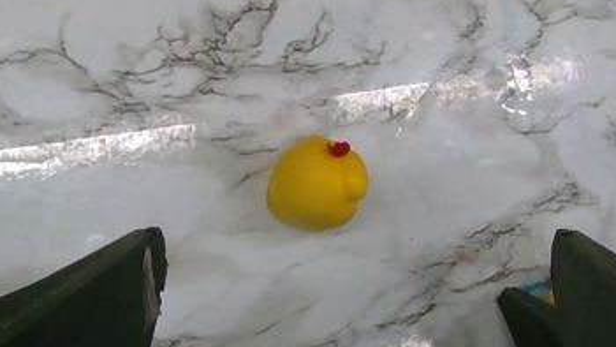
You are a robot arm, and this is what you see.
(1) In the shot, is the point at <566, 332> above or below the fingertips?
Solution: Below
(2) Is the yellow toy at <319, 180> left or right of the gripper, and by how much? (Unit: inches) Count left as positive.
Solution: +0.7
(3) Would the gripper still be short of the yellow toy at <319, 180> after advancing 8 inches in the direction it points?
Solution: No
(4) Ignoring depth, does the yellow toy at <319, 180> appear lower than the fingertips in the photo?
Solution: No
